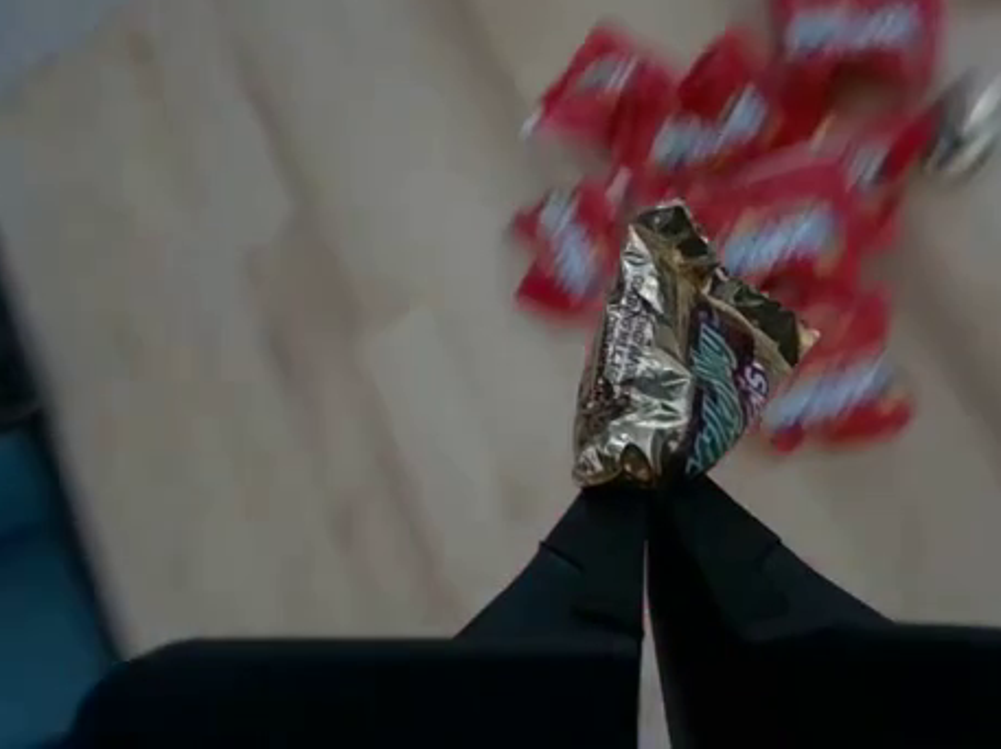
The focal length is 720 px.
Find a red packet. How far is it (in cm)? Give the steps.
Pixel: (859, 25)
Opposite edges: (774, 30), (940, 30)
Span in pixels = 940 - 774 = 166 px
True span ~ 7.2 cm
Depth = focal length * true span / span in pixels = 720 * 7.2 / 166 = 31.2 cm
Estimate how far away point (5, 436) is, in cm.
42.0
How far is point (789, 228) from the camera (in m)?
0.307
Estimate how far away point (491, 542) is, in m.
0.359
